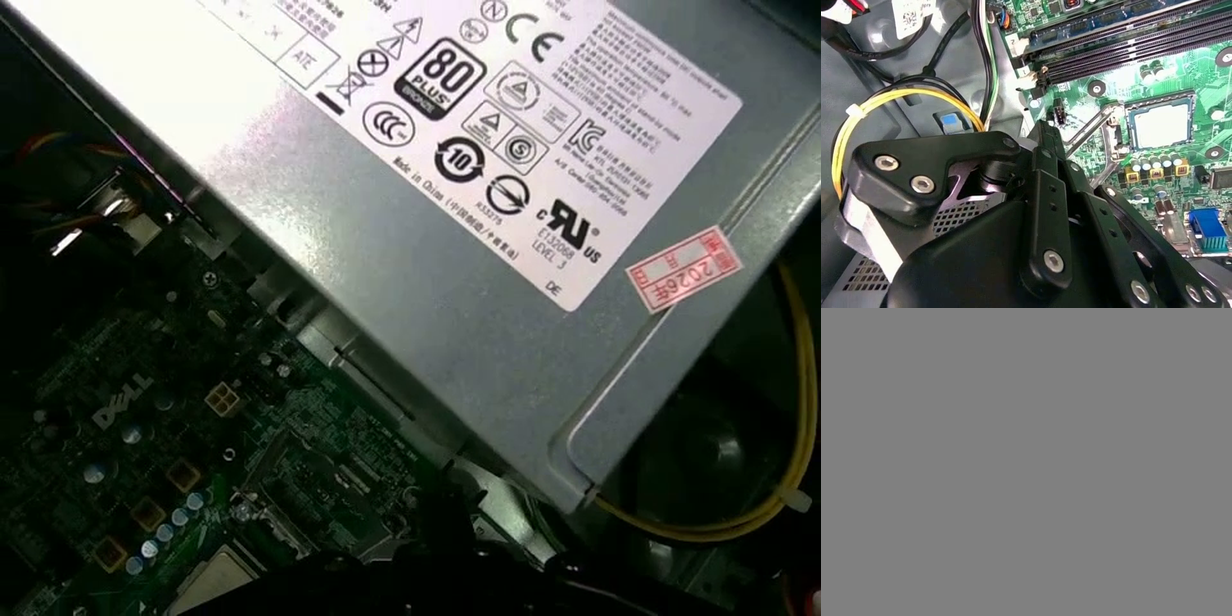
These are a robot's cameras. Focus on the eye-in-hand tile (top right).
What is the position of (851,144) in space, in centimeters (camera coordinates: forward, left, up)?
(16.3, 11.3, 0.6)

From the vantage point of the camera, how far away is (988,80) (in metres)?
0.168

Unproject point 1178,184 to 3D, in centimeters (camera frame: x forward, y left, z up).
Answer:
(21.4, -12.9, -2.7)

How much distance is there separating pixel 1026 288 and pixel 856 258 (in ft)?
0.409

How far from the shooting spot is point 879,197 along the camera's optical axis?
0.221 ft

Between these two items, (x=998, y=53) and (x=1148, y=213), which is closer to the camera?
(x=998, y=53)

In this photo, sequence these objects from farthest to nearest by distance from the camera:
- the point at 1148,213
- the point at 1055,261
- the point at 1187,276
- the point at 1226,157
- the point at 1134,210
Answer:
the point at 1148,213
the point at 1226,157
the point at 1134,210
the point at 1187,276
the point at 1055,261

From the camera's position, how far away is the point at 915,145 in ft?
0.274

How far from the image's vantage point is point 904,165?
0.243 feet

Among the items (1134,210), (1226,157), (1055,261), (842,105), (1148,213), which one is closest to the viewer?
(1055,261)

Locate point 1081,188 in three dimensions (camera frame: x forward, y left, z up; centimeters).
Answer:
(11.1, -2.4, -1.6)

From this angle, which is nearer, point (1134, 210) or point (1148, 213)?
point (1134, 210)

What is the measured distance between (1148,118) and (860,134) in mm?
195

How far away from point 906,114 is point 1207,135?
235 millimetres

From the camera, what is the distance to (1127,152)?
7.76 inches

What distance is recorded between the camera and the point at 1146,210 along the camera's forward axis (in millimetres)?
239

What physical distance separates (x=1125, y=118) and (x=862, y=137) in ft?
0.599

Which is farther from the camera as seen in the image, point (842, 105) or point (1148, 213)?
point (1148, 213)

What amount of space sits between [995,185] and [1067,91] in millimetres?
93

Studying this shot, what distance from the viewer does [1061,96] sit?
0.176 m

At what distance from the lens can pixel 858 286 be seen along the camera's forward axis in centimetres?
12.6

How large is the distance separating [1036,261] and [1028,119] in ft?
0.493

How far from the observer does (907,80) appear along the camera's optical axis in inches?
4.88
